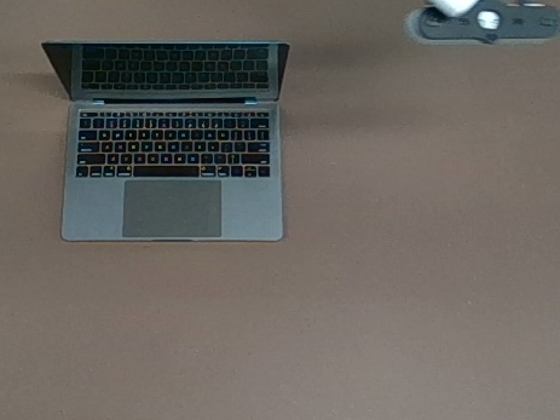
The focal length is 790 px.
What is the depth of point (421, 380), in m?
1.031
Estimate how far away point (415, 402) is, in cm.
102.5
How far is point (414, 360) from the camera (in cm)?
104.3
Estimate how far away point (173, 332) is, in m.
1.053
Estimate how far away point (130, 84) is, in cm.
115.1
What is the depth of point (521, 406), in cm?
101.6
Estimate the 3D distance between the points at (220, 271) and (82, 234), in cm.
19.7
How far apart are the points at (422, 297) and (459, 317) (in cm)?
5.4
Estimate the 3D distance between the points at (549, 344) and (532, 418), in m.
0.101
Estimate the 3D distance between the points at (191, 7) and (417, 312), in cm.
56.4
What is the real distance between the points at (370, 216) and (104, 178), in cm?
37.8
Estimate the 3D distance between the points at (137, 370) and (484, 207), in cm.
53.2
